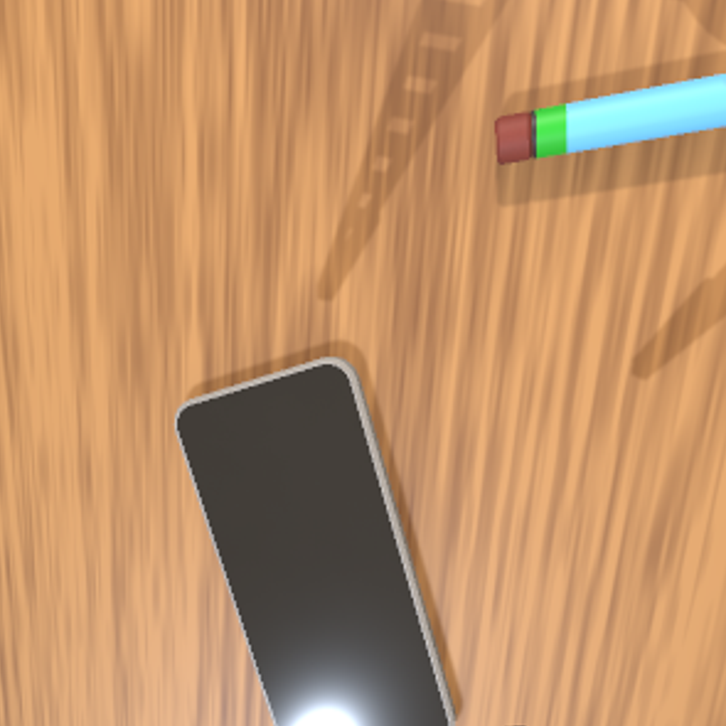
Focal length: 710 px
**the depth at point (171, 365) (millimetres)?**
around 260 mm

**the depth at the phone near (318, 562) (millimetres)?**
around 245 mm

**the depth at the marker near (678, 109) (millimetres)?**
around 210 mm

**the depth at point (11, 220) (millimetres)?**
around 270 mm

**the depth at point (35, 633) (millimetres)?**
around 283 mm

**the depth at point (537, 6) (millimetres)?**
around 228 mm

